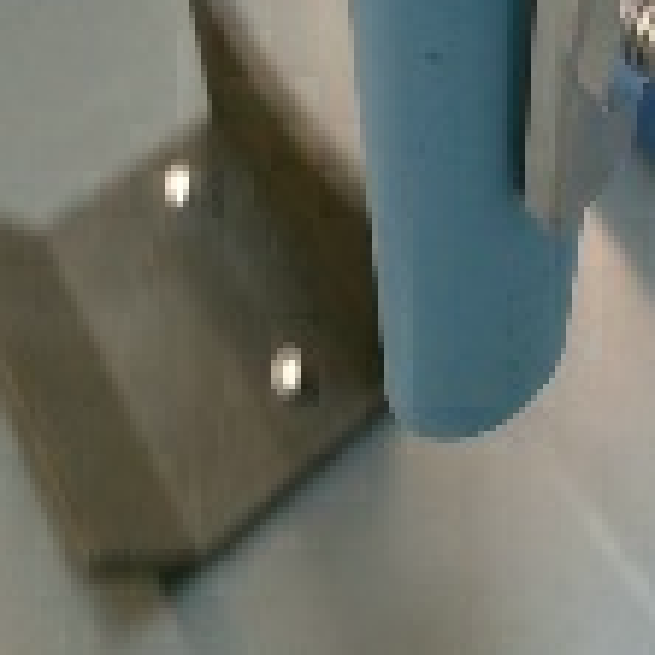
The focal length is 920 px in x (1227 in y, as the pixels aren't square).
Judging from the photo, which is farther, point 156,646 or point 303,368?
point 303,368

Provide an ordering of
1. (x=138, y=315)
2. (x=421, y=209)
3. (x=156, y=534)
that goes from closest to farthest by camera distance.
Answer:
(x=421, y=209)
(x=156, y=534)
(x=138, y=315)

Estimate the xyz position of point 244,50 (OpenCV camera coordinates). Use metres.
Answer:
(-0.026, -0.067, 0.299)

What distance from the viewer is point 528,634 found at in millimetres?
265

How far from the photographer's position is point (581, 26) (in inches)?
4.30

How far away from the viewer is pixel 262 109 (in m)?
0.300

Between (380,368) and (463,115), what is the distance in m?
0.168

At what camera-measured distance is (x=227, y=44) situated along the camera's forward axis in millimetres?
306

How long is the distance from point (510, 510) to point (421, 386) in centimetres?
12.0

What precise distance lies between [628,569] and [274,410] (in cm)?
11.6

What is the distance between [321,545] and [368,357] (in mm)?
48

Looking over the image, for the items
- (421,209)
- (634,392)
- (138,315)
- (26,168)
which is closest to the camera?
(421,209)

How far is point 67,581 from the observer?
289 millimetres

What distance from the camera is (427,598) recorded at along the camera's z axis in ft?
0.896

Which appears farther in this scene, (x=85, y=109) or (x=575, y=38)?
(x=85, y=109)

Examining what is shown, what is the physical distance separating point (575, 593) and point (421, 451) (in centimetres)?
5.8

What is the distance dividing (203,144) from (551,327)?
0.681 feet

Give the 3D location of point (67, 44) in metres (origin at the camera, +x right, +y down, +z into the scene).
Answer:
(-0.107, -0.089, 0.396)

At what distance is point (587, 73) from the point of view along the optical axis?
11.3 cm

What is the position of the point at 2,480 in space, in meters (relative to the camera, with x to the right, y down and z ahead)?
(-0.101, 0.036, 0.307)

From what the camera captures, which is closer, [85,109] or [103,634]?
[103,634]

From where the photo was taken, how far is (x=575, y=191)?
132 millimetres

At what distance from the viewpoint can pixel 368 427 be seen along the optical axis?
30.0 centimetres
